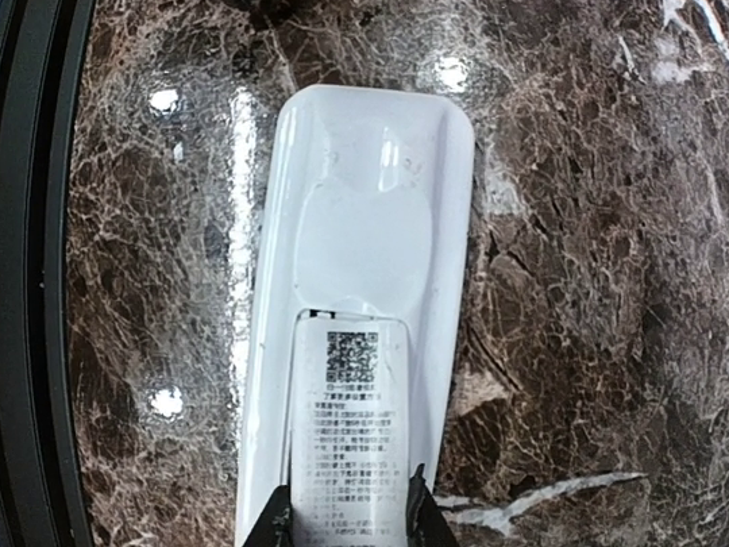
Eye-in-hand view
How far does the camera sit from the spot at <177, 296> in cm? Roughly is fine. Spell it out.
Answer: Twelve centimetres
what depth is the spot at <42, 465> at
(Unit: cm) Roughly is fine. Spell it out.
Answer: Thirteen centimetres
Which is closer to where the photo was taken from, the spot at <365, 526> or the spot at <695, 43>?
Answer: The spot at <365, 526>
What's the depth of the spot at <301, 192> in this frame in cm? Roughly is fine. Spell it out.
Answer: Ten centimetres
